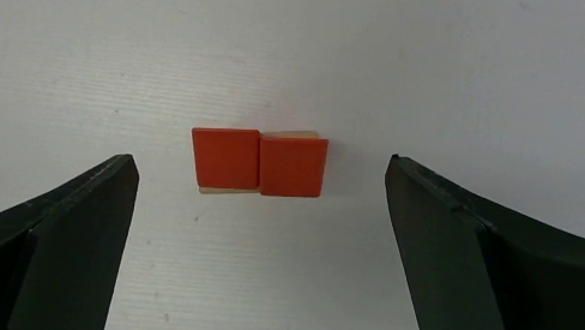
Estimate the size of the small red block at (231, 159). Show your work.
Actual size ~ 2.8 cm
Edges: (195, 159), (258, 159)
Size in pixels = 258 - 195 = 63 px
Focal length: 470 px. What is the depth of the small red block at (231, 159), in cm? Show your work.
Depth = focal length * actual size / size in pixels = 470 * 2.8 / 63 = 20.9 cm
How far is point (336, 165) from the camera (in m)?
0.315
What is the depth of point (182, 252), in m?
0.313
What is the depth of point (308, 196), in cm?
22.4
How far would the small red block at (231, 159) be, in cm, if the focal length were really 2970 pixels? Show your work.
Depth = focal length * actual size / size in pixels = 2970 * 2.8 / 63 = 132.0 cm
